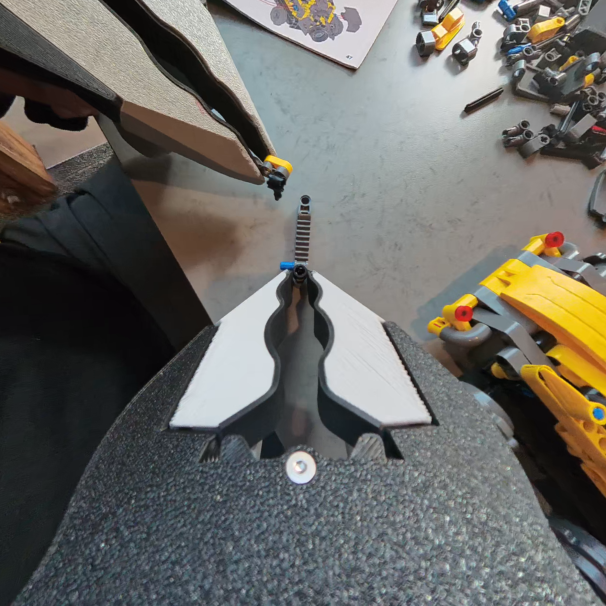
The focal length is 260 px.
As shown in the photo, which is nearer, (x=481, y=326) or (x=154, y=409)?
(x=154, y=409)

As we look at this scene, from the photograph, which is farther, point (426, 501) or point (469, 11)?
point (469, 11)

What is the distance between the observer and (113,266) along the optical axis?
239mm

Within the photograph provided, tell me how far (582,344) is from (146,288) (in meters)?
0.291

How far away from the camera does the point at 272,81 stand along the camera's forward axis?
0.577 ft

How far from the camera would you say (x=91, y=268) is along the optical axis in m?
0.236

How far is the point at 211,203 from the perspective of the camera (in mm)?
160

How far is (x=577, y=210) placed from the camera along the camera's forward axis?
0.173 metres

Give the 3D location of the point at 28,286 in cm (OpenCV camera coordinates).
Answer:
(-17.3, -1.1, 16.3)

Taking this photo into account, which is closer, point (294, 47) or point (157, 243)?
point (294, 47)

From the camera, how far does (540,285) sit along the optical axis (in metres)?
0.121

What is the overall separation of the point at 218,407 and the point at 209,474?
0.059ft

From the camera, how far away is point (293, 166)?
0.548 ft

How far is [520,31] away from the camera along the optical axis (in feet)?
0.605

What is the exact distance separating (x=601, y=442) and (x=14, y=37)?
24.9 cm

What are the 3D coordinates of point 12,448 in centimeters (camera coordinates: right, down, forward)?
(-12.5, 6.2, 11.2)

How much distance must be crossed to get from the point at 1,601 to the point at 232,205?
0.197 m
